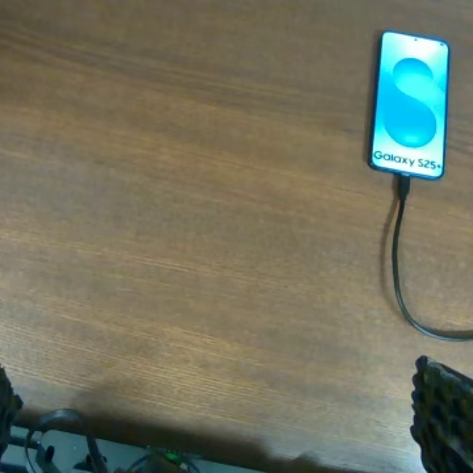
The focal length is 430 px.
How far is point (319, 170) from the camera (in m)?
0.414
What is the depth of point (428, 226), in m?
0.412
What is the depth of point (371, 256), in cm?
40.0
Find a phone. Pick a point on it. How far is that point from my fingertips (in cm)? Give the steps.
Where the fingertips would meet: at (213, 388), depth ≈ 9.5 cm
Phone: at (414, 63), depth ≈ 44.0 cm
Forward = object depth - fingertip depth = 44.0 - 9.5 = 34.5 cm
Right of the fingertips ≈ 20.5 cm
Down from the fingertips ≈ -21.4 cm
Total distance = sqrt(forward^2 + right^2 + down^2) = sqrt(34.5^2 + 20.5^2 + (-21.4)^2) = 45.5 cm
